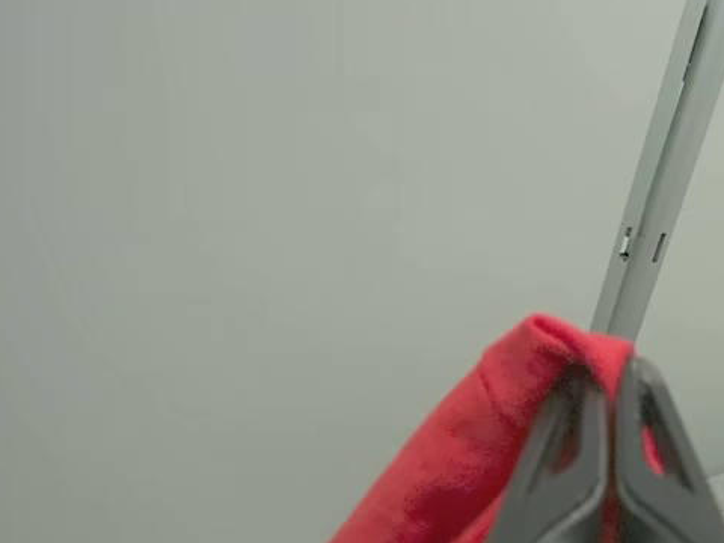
I'm wondering how far pixel (85, 454) is from pixel (157, 3). [centimeters] Don't use digits. thirty-two centimetres
i need the depth for pixel (288, 240)
[centimeters] Don't use digits. sixty centimetres
Can you see whether pixel (613, 190) or pixel (157, 3) is farther from the camera? pixel (613, 190)
camera to pixel (486, 201) distance pls
[centimeters] Don't use digits. sixty-six centimetres
Between pixel (201, 319) and pixel (613, 190), how far is it (centimeters)? Don't use digits. forty centimetres
how far away is pixel (626, 234) from pixel (288, 240)
[centimeters] Don't use digits. thirty-six centimetres
quick q: pixel (626, 234) under 30 centimetres from the cam? no
What depth does the camera see pixel (85, 454) at (centimeters)? Don't use digits. sixty-one centimetres
